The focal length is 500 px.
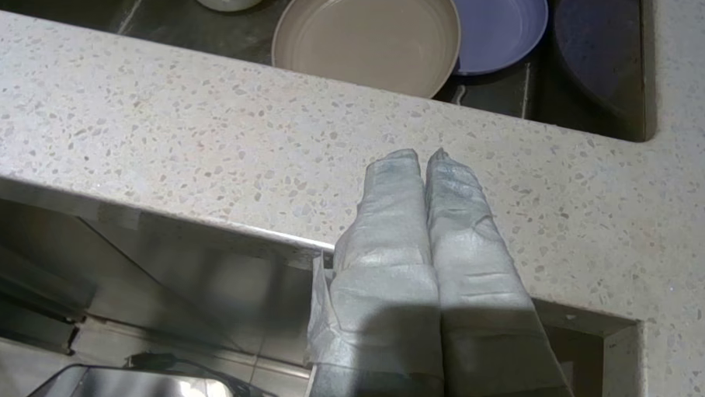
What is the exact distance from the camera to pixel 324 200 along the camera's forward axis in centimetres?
24.3

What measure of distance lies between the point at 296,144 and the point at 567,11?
0.34m

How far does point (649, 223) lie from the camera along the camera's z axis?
240 millimetres

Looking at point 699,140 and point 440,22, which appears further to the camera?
point 440,22

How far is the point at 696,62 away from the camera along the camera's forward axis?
0.920ft

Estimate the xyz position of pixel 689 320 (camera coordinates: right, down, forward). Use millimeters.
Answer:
(154, 56, 220)

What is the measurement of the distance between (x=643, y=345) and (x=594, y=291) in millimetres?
30

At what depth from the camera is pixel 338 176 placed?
0.25 m

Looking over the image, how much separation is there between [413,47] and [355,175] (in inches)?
11.48

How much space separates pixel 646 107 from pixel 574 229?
0.09 meters

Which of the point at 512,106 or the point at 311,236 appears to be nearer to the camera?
the point at 311,236

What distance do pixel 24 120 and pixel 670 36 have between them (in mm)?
362

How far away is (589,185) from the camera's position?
24.8 cm

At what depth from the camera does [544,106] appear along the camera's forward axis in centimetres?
46.3

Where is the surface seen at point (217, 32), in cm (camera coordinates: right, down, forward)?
(-15.0, -18.4, 56.2)

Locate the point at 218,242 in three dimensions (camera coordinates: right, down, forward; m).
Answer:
(-0.068, 0.022, 0.256)

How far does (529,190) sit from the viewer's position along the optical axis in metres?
0.25

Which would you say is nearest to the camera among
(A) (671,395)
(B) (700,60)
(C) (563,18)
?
(A) (671,395)

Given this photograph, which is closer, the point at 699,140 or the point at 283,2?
the point at 699,140

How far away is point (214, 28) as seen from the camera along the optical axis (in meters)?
0.56

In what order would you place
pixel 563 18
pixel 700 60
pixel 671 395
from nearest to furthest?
pixel 671 395 < pixel 700 60 < pixel 563 18

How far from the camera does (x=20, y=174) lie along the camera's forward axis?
0.25 metres

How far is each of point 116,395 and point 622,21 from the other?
780 millimetres
